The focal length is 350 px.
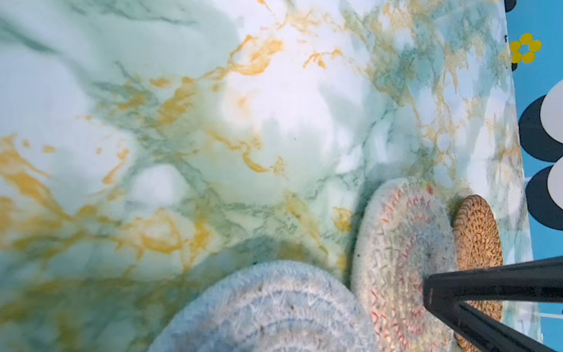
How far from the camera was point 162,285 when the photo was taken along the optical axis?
80 mm

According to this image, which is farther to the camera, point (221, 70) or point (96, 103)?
point (221, 70)

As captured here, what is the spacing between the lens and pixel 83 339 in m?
0.07

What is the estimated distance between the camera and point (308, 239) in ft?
0.41

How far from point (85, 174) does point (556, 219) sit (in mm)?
557

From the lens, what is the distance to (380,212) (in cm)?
15.4

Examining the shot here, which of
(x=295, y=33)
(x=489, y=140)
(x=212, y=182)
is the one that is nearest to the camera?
(x=212, y=182)

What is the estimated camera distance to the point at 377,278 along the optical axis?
5.70 inches

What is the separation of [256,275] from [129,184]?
0.04m

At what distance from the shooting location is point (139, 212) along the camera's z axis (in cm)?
7.9

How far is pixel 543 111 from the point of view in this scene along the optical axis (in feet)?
1.53

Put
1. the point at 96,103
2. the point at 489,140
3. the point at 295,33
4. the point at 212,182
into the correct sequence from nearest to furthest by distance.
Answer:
the point at 96,103 → the point at 212,182 → the point at 295,33 → the point at 489,140

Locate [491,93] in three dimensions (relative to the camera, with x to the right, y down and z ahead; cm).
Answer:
(18.8, -6.8, 33.7)

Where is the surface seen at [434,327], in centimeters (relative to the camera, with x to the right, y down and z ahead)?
(7.9, 7.4, 18.3)

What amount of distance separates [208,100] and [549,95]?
0.51m

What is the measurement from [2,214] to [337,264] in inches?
4.26

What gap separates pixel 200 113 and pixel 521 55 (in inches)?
20.13

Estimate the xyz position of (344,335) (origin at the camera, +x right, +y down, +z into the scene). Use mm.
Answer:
(22, 52, 118)

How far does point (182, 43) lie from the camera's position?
9.3 cm

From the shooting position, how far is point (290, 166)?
0.395 ft

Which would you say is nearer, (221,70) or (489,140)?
(221,70)

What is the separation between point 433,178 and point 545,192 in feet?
1.16
